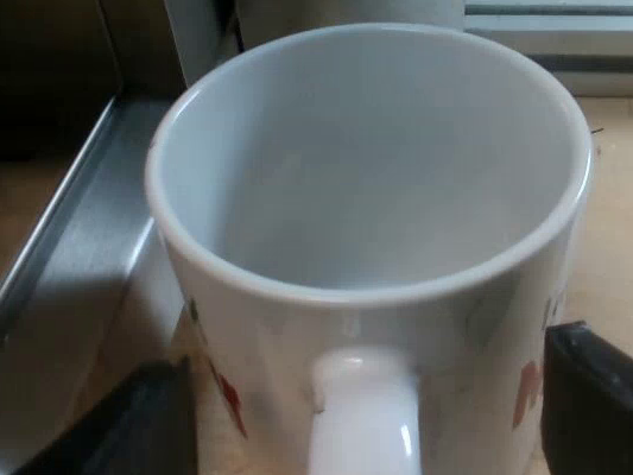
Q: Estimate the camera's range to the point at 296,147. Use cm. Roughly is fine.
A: 18 cm
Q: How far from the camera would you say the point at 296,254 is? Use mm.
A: 199 mm
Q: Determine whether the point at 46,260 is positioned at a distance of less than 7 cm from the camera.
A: no
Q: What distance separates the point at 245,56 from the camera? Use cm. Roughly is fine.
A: 16 cm
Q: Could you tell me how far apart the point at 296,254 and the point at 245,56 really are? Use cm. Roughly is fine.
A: 6 cm
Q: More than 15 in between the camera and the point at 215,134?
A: no
